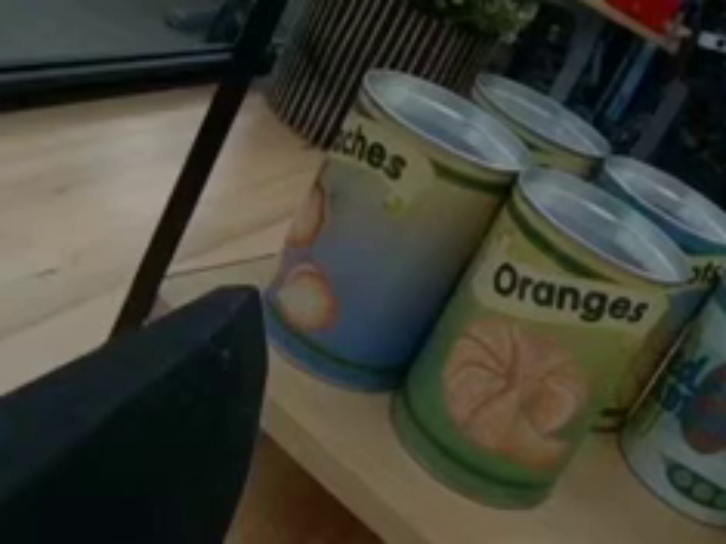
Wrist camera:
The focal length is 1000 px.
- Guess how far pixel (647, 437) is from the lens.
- roughly 396mm
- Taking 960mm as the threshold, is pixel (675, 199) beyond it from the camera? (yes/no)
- no
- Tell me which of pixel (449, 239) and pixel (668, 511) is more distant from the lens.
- pixel (668, 511)
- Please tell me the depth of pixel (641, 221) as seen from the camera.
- roughly 350mm
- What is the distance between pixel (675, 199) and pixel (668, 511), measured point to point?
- roughly 128mm
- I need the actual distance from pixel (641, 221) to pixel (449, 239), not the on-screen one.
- roughly 70mm
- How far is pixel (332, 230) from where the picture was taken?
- roughly 349mm
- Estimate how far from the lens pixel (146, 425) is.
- roughly 85mm
